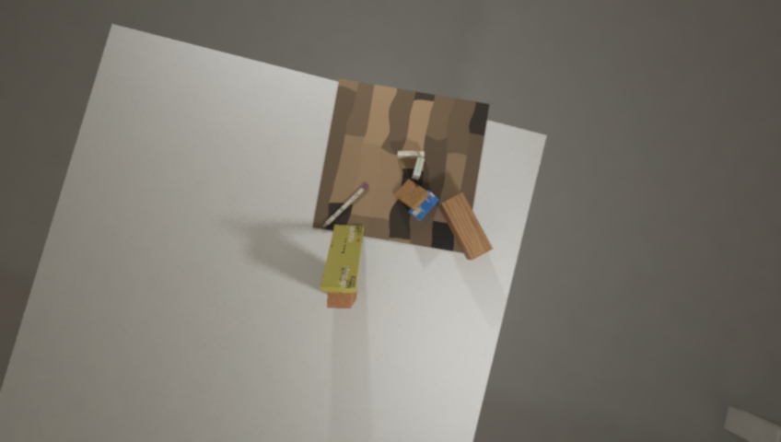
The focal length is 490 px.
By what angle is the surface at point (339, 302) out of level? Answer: 0 degrees
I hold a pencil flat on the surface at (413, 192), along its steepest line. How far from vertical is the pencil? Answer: 41 degrees
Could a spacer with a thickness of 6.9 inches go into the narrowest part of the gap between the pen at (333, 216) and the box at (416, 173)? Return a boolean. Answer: False
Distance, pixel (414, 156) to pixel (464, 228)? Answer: 7.3 inches
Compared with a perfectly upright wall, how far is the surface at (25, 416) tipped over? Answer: 90 degrees
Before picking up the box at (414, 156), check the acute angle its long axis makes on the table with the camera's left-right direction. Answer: 1 degree
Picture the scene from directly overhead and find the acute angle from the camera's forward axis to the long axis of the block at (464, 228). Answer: 32 degrees
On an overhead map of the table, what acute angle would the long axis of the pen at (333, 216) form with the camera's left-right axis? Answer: 44 degrees
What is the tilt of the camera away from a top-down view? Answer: 4 degrees
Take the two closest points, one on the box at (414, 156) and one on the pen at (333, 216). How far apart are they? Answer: 3.4 inches
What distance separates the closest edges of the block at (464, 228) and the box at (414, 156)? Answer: 4.1 inches
